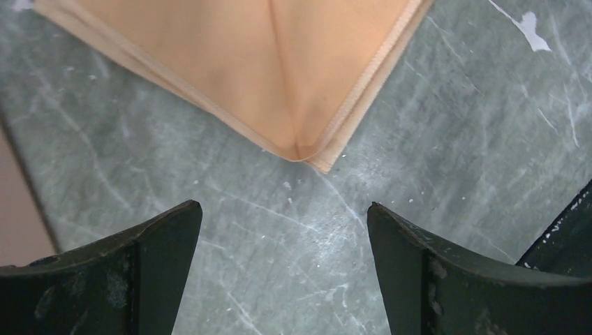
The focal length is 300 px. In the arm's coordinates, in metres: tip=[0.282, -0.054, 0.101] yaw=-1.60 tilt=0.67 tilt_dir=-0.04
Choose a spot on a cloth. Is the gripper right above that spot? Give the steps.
Cloth: at (280, 63)
Going straight down, the gripper lands at: (287, 167)
Offset right in the picture ~ -0.005 m
Offset up in the picture ~ 0.077 m
Picture right, in the arm's axes = (cos(yaw), sin(yaw)) = (cos(-1.60), sin(-1.60)) = (-0.029, -1.000)
Picture up, in the arm's axes = (-sin(yaw), cos(yaw)) = (1.000, -0.029)
Move = offset right * picture right + offset up * picture up = -0.005 * (-0.029, -1.000) + 0.077 * (1.000, -0.029) = (0.077, 0.003) m
Target = tip + move = (0.282, -0.054) + (0.077, 0.003) = (0.359, -0.051) m
Distance to move = sqrt(0.077**2 + 0.003**2) = 0.077 m
Lined up (within 0.02 m)? 0.077 >= 0.02, so no
